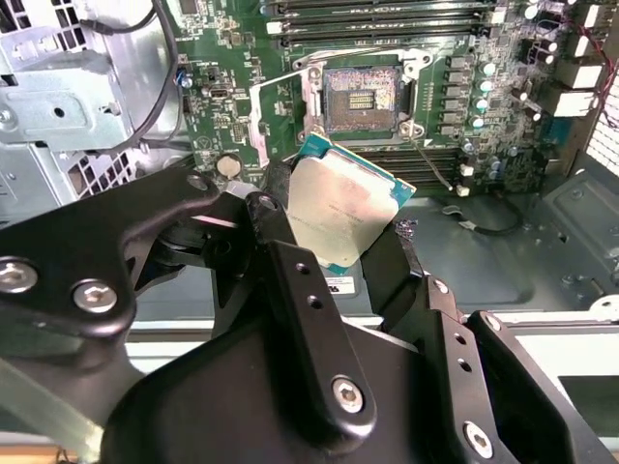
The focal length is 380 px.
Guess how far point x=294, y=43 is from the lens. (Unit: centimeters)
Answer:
27.4 cm or so.
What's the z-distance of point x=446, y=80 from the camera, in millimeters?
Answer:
Looks like 286 mm.
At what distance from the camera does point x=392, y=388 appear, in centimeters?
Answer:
The camera is 7.8 cm from point x=392, y=388.
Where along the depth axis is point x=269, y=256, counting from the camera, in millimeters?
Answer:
Somewhere near 89 mm.
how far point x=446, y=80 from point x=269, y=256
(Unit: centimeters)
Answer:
Approximately 25.6 cm.
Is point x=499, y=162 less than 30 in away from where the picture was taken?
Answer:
Yes
